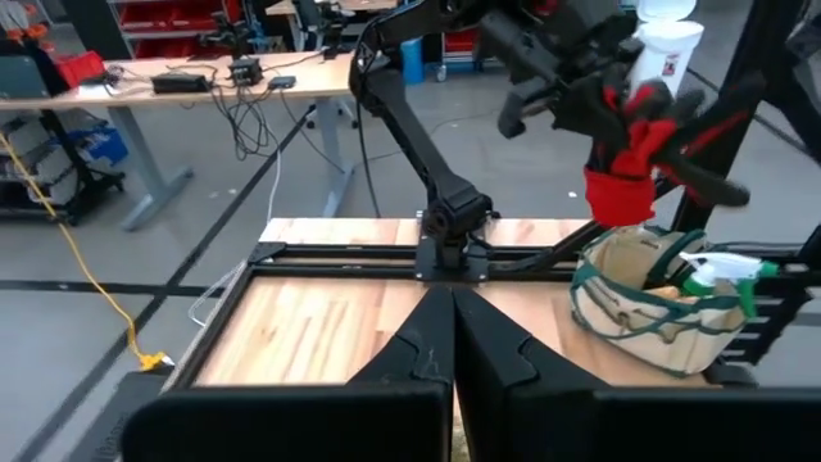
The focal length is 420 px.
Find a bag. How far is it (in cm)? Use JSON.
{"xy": [676, 334], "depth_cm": 49.6}
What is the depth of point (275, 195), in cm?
268.1
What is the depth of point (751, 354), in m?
0.76
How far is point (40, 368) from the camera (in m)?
1.69
